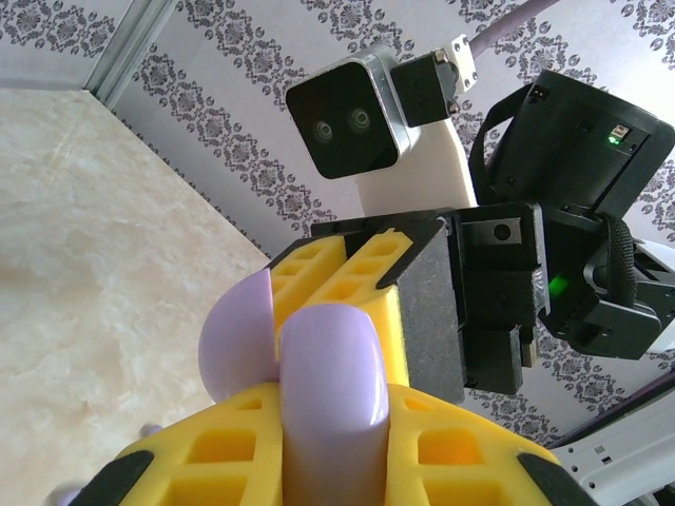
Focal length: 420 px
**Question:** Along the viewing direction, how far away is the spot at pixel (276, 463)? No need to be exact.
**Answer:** Estimated at 6 centimeters.

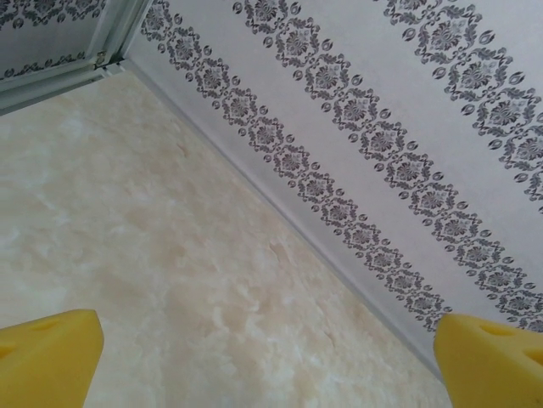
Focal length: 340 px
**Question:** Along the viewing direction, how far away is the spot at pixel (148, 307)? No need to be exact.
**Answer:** Estimated at 36 centimeters.

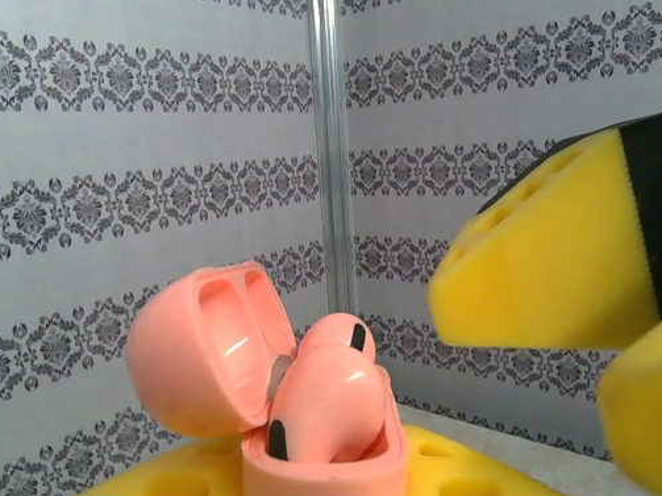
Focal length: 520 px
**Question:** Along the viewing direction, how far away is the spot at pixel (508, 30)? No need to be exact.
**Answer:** Estimated at 65 centimeters.

